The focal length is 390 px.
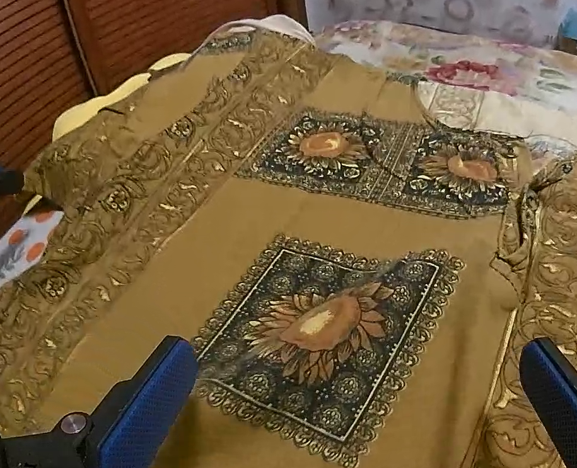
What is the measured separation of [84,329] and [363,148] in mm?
215

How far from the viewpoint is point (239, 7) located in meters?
1.023

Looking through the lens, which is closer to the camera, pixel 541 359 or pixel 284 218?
pixel 541 359

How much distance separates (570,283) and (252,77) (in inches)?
11.12

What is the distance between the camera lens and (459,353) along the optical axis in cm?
14.3

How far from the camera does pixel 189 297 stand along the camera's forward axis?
0.204 metres

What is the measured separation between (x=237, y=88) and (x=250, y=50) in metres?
0.053

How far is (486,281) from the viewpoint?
0.162 metres

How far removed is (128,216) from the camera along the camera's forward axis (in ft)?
0.808

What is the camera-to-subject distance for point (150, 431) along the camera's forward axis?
86 mm

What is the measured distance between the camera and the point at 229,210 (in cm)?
24.5

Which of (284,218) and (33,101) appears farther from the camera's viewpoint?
(33,101)

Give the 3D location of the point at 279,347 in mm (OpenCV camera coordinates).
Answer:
(-5, 50, 170)

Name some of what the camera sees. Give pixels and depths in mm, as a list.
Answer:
- floral bedspread (519, 79): 849 mm
- mustard-brown garment (298, 230): 222 mm

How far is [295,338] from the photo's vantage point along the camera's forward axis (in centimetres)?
17.1

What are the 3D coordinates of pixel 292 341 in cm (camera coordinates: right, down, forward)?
(0.1, 4.8, 17.0)

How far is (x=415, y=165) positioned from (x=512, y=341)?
0.136 meters

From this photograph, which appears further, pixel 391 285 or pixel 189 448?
pixel 391 285
